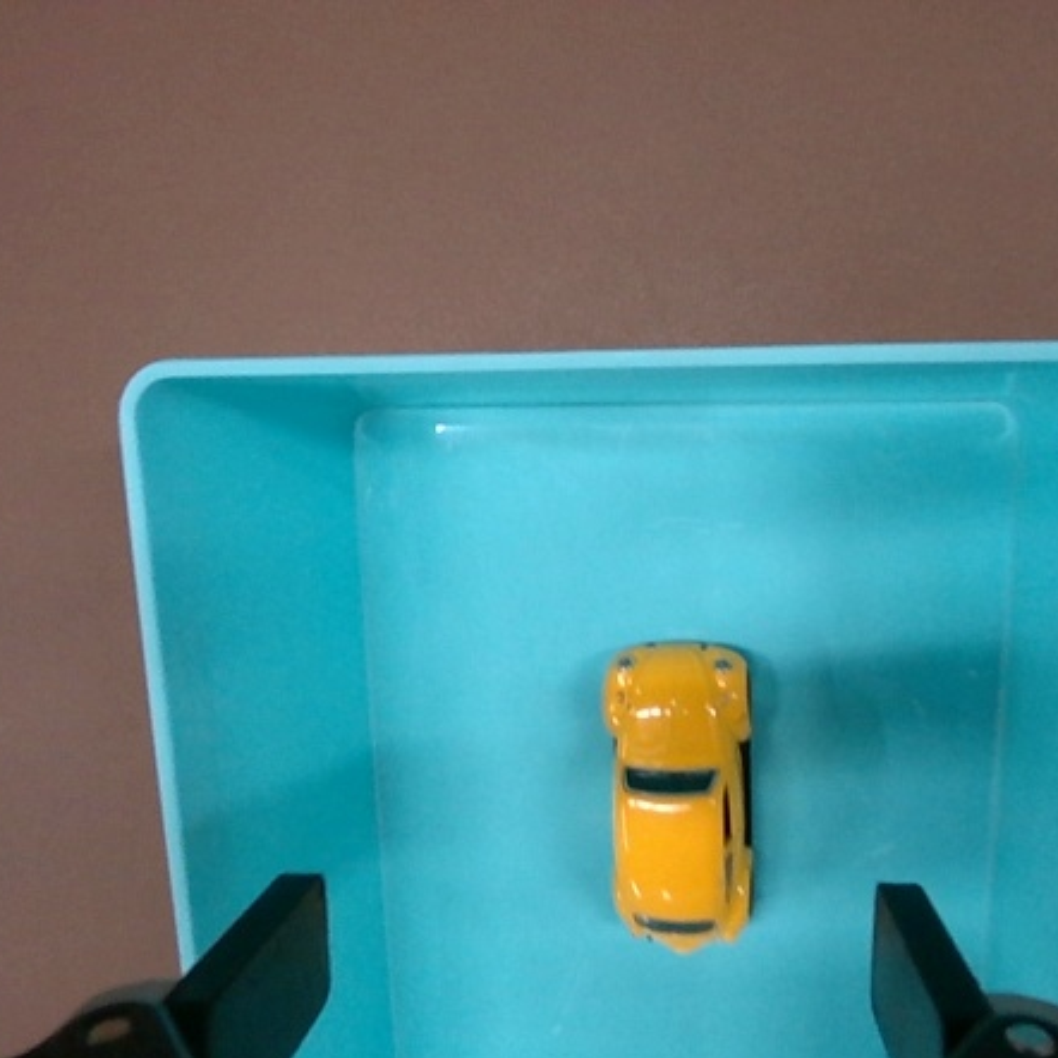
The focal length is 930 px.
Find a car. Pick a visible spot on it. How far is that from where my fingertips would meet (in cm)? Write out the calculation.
Where the fingertips would meet: pixel (602, 935), depth ≈ 16.4 cm
Car: pixel (678, 695), depth ≈ 29.5 cm
Forward = object depth − fingertip depth = 29.5 − 16.4 = 13.1 cm
Right of the fingertips ≈ 1.6 cm
Down from the fingertips ≈ -2.7 cm
Total distance = √(forward² + right² + down²) = √(13.1² + 1.6² + (-2.7)²) = 13.5 cm
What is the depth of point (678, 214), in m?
0.294
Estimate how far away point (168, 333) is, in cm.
32.5
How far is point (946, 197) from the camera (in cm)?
28.1
